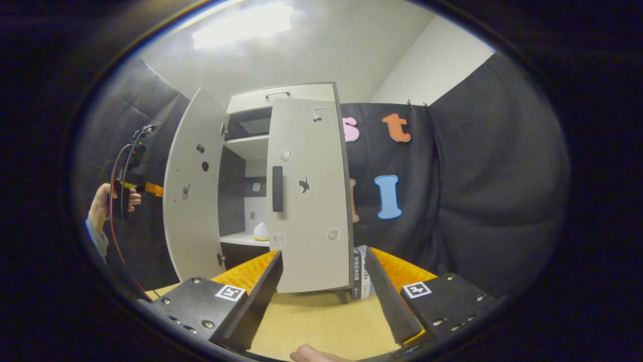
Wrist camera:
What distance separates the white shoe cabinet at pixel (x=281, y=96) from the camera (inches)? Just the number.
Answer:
24.0
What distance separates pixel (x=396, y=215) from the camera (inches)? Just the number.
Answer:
37.6
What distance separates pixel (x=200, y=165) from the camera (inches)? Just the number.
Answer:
16.7
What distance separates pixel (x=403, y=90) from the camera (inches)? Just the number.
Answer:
52.3
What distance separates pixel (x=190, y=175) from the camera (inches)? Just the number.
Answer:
14.6
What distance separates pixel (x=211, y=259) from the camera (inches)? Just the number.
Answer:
15.9
